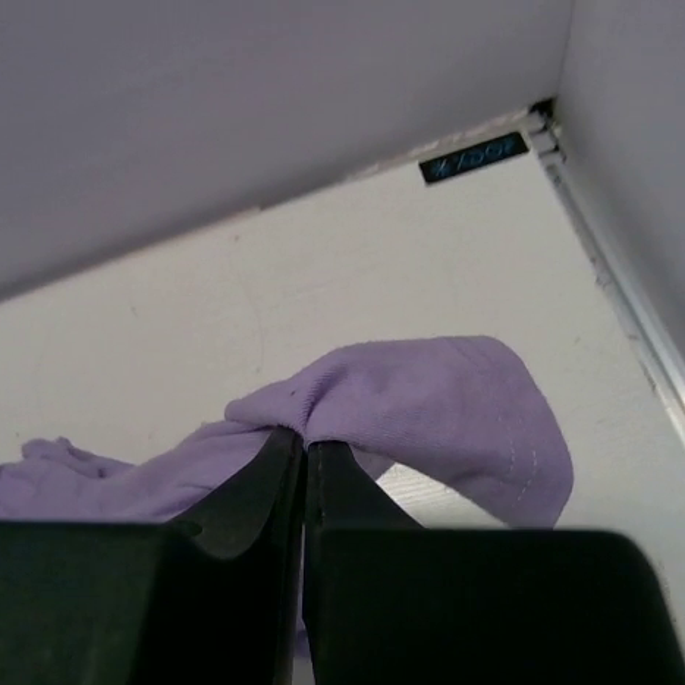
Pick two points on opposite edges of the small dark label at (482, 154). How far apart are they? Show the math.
Real size ~ 10.8 cm
Edge pixels: (423, 174), (523, 141)
Size in the image = sqrt((523 - 423)**2 + (174 - 141)**2) = 105 px
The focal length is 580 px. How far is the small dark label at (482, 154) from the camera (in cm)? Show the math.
Distance from the camera = focal length * real size / size in the image = 580 * 10.8 / 105 = 59.7 cm
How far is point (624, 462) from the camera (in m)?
0.457
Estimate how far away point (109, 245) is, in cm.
63.7
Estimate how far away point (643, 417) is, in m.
0.467
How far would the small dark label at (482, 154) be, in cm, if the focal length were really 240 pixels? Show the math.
Distance from the camera = focal length * real size / size in the image = 240 * 10.8 / 105 = 24.7 cm
